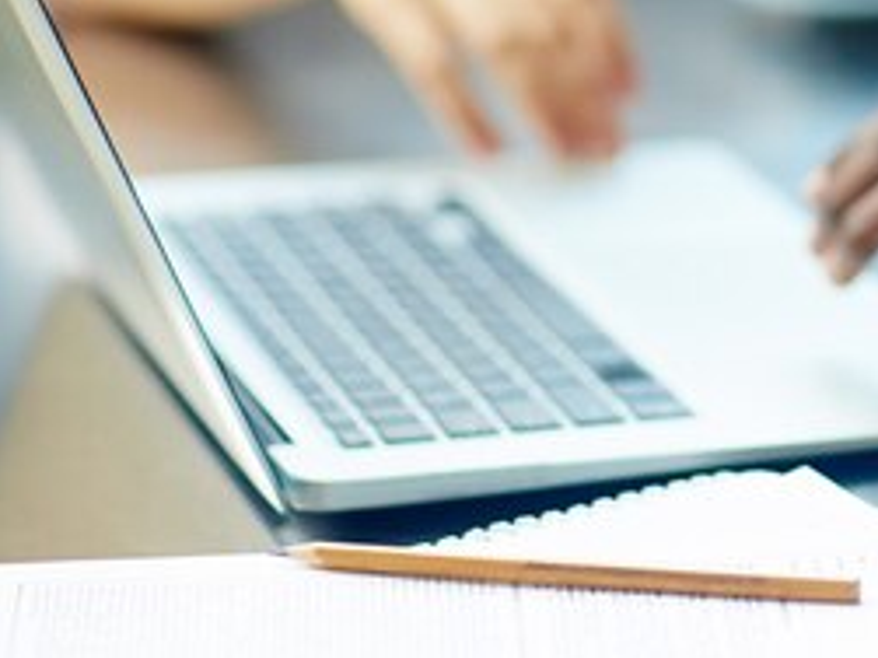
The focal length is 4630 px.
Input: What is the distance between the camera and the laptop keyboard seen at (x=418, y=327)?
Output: 1.64 metres
